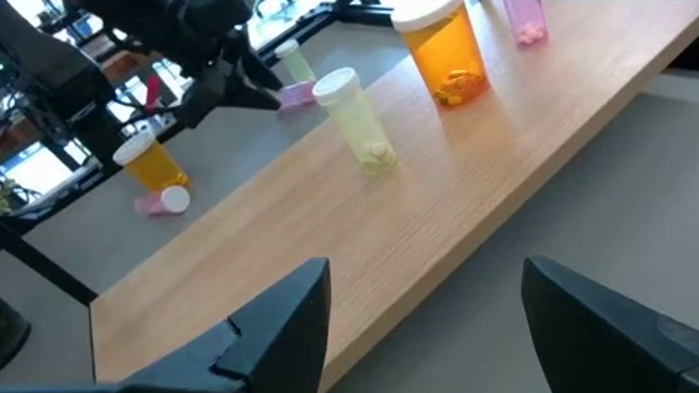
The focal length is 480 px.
Prompt: Told to pick the object farther left in the photo, which should the robot choose: the white cap @ x=339, y=82 or the pink bottle @ x=533, y=35?
Response: The white cap

Prompt: Seen from the camera, to align the gripper with the pink bottle @ x=533, y=35, should I move the pink bottle @ x=533, y=35 left or right?
Response: Left

